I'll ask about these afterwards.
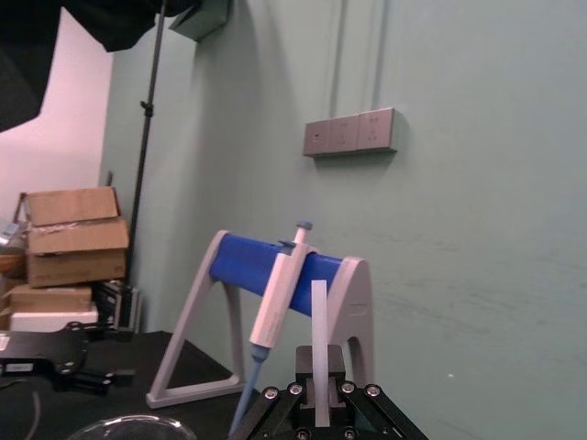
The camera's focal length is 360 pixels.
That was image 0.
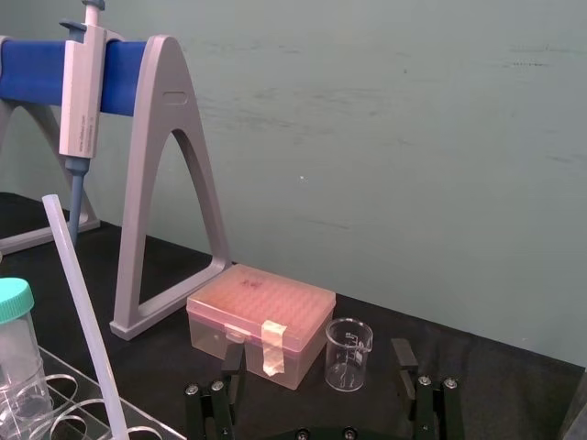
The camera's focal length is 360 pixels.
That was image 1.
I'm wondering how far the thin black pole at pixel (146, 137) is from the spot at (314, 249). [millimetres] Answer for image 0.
approx. 947 millimetres
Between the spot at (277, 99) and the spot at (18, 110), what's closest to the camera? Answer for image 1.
the spot at (277, 99)
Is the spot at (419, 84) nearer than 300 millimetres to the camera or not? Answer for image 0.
no
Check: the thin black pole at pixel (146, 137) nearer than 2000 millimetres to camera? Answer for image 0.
yes
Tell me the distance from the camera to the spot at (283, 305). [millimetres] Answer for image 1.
approx. 328 millimetres
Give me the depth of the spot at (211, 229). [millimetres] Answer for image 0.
approx. 1339 millimetres
